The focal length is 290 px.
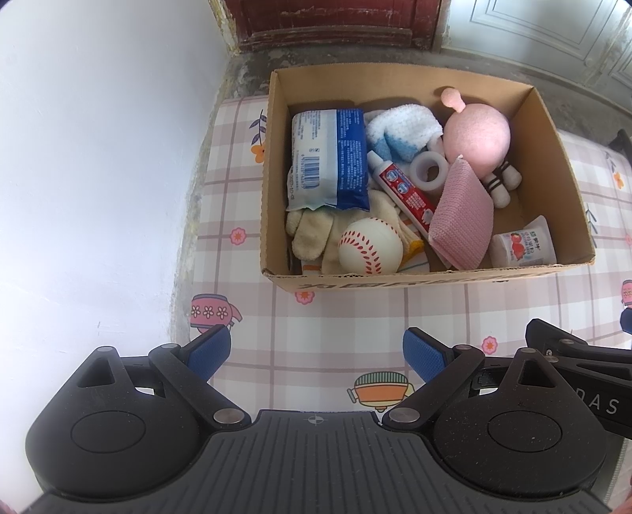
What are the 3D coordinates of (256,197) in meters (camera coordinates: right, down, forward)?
(-0.074, -0.079, 0.344)

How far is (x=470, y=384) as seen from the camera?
0.075 m

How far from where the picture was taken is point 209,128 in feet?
2.886

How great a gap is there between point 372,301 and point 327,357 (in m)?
0.074

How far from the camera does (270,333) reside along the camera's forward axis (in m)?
0.308

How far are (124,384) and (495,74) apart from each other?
1.366 metres

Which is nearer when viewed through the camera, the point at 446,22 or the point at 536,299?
the point at 536,299

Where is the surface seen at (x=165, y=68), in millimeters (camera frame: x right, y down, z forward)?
(-407, -518, 587)

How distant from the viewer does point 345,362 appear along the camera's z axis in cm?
29.5

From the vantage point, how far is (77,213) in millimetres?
397

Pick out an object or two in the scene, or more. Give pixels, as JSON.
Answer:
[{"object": "cardboard box", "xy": [427, 279]}]

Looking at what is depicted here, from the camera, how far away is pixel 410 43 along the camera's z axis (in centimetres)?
87.7

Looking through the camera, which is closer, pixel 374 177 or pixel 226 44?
pixel 374 177

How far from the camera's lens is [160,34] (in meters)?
0.521

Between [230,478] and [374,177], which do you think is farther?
[374,177]

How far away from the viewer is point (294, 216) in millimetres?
278

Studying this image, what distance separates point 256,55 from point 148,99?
0.615m

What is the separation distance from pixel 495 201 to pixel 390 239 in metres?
0.169
